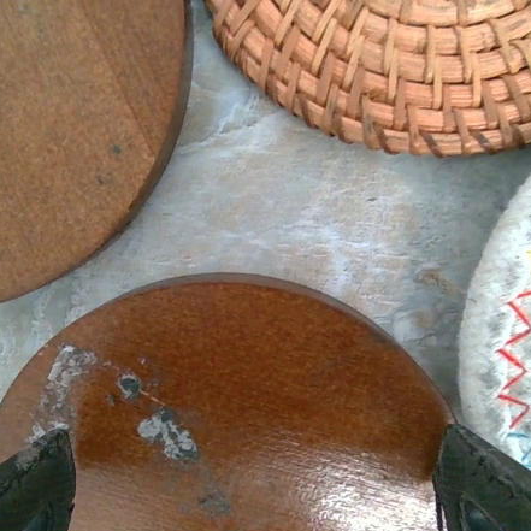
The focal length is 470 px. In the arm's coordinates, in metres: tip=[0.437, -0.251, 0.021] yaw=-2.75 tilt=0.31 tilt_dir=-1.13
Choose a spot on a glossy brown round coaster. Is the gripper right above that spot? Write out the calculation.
Glossy brown round coaster: at (237, 397)
Going straight down, the gripper lands at: (254, 448)
Error right in the image ≈ -0.004 m
Error up in the image ≈ 0.010 m
Image right, in the arm's axes = (cos(yaw), sin(yaw)) = (cos(-2.75), sin(-2.75)) = (-0.924, -0.382)
Image up, in the arm's axes = (-sin(yaw), cos(yaw)) = (0.382, -0.924)
Move = error right × image right + error up × image up = -0.004 × (-0.924, -0.382) + 0.010 × (0.382, -0.924) = (0.008, -0.008) m
Goal = tip + move = (0.437, -0.251) + (0.008, -0.008) = (0.445, -0.259) m
Distance to move = √(0.008² + (-0.008)²) = 0.011 m
Lined up (within 0.02 m)? 0.011 < 0.02, so yes
